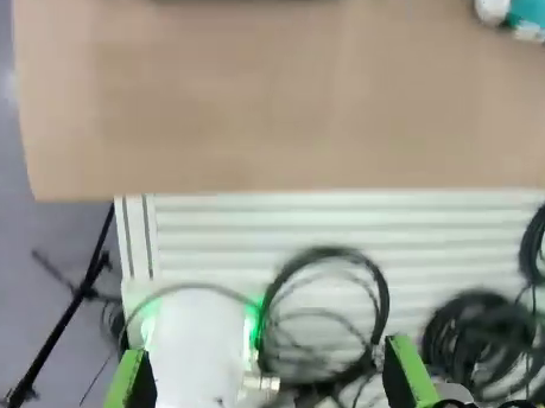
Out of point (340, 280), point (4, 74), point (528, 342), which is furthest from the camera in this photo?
point (4, 74)

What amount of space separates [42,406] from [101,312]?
2.251ft

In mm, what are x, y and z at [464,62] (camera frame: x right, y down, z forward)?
(204, -150, 408)

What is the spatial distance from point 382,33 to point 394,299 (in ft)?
1.40

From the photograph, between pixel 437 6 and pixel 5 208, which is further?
pixel 5 208

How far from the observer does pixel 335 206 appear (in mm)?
603

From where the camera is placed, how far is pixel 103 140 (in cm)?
41.3

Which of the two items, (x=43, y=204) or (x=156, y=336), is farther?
(x=43, y=204)

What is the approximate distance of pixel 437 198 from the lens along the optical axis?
0.61 m

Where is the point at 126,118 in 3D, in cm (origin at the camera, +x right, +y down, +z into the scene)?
(-14.6, -8.7, 40.8)

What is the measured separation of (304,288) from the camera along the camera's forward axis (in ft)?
2.09

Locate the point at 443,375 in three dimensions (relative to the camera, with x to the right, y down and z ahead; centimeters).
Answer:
(31.1, 30.6, 68.9)

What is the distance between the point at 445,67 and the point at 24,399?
0.86 metres

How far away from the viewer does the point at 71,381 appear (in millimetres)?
1579

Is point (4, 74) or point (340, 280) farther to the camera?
point (4, 74)

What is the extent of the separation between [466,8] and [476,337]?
519 millimetres

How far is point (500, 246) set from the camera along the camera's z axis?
64.5 cm

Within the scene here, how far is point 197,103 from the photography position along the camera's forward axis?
40.9 cm

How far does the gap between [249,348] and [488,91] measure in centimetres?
45.9

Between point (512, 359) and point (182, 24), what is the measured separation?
78.7 cm

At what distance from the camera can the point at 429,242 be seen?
0.63m

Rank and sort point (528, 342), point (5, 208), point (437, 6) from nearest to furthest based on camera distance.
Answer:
point (437, 6) → point (528, 342) → point (5, 208)

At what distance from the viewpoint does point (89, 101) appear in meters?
0.40
